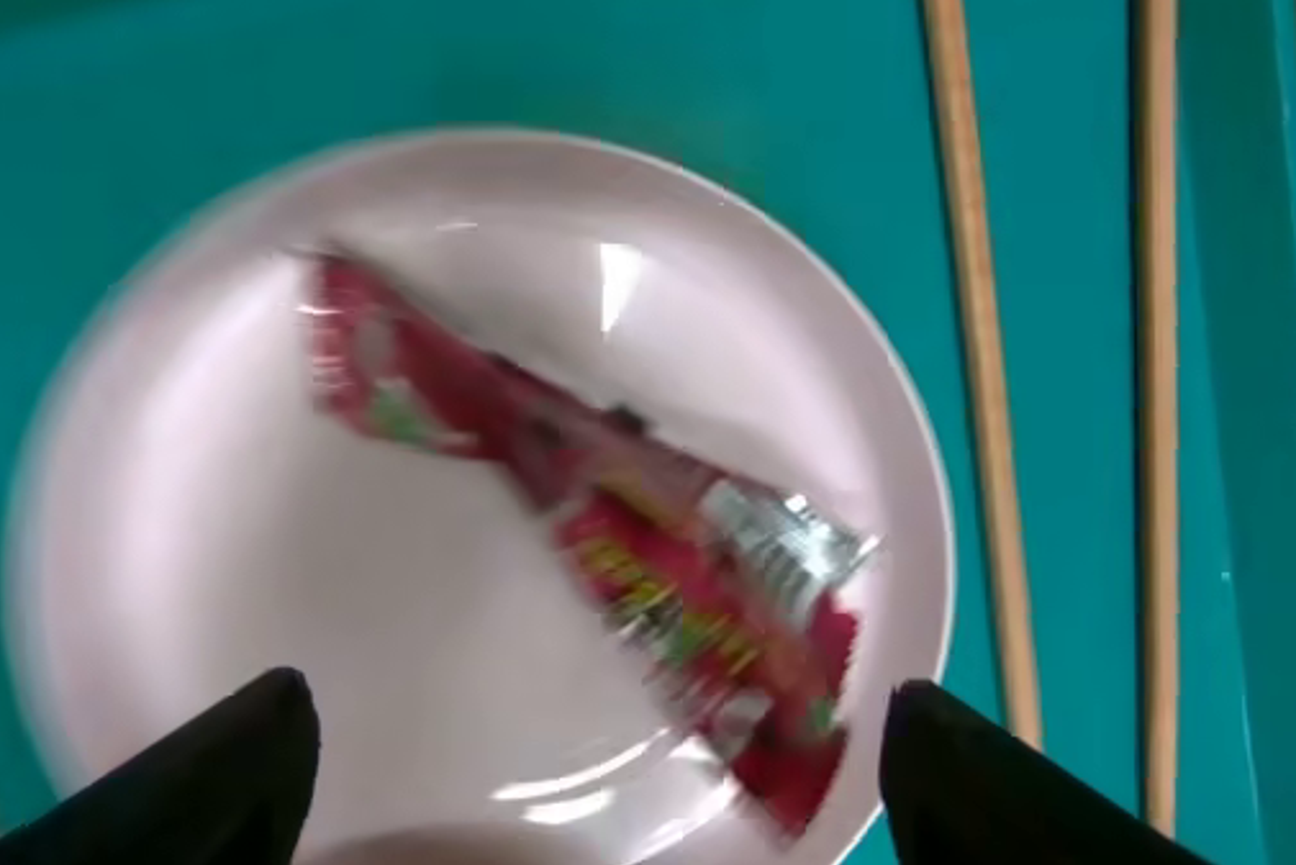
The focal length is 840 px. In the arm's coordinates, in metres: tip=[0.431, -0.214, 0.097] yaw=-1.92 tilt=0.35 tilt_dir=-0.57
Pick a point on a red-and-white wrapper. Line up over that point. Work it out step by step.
Red-and-white wrapper: at (601, 506)
Going straight down, the gripper lands at: (573, 578)
Error right in the picture ≈ 0.005 m
Error up in the picture ≈ 0.012 m
Picture right, in the arm's axes = (cos(yaw), sin(yaw)) = (cos(-1.92), sin(-1.92)) = (-0.342, -0.940)
Picture up, in the arm's axes = (-sin(yaw), cos(yaw)) = (0.940, -0.342)
Move = error right × picture right + error up × picture up = 0.005 × (-0.342, -0.940) + 0.012 × (0.940, -0.342) = (0.010, -0.009) m
Target = tip + move = (0.431, -0.214) + (0.010, -0.009) = (0.441, -0.223) m
Length of the move = √(0.010² + (-0.009)²) = 0.013 m
Lined up before moving (within 0.02 m)? 0.013 < 0.02, so yes
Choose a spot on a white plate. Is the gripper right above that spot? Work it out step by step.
White plate: at (219, 522)
Going straight down, the gripper lands at: (573, 578)
Error right in the picture ≈ -0.074 m
Error up in the picture ≈ 0.002 m
Picture right, in the arm's axes = (cos(yaw), sin(yaw)) = (cos(-1.92), sin(-1.92)) = (-0.342, -0.940)
Picture up, in the arm's axes = (-sin(yaw), cos(yaw)) = (0.940, -0.342)
Move = error right × picture right + error up × picture up = -0.074 × (-0.342, -0.940) + 0.002 × (0.940, -0.342) = (0.027, 0.069) m
Target = tip + move = (0.431, -0.214) + (0.027, 0.069) = (0.458, -0.145) m
Length of the move = √(0.027² + 0.069²) = 0.074 m
Lined up (within 0.02 m)? 0.074 ≥ 0.02, so no
